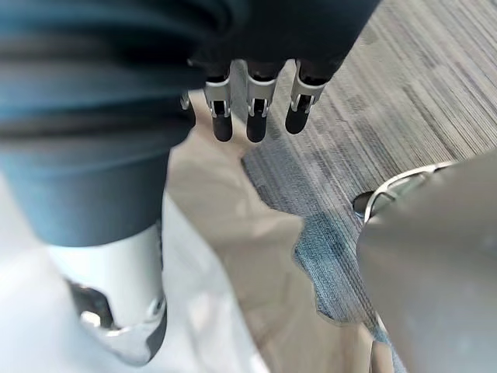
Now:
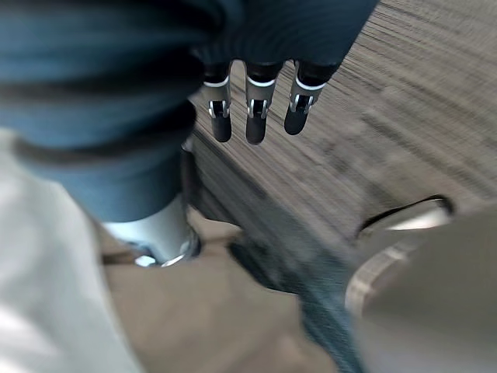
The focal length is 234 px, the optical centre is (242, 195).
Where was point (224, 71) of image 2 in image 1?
on the gripper
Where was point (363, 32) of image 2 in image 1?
[440, 0]
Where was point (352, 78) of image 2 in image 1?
[412, 42]
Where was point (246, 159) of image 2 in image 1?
hidden
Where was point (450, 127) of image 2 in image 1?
[481, 125]
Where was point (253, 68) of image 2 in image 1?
on the gripper
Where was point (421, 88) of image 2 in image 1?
[471, 78]
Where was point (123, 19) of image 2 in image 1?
on the gripper
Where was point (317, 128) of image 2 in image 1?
[356, 83]
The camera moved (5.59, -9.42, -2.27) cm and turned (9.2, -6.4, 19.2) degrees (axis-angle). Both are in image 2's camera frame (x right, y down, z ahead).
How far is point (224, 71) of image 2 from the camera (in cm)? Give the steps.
Match in image 1: it moves with the camera, so can't triangulate
Depth by eye ≈ 11.5 cm
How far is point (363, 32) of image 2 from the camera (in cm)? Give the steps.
Match in image 1: (440, 0)
Lens distortion: too large to triangulate
Depth by eye ≈ 55.8 cm
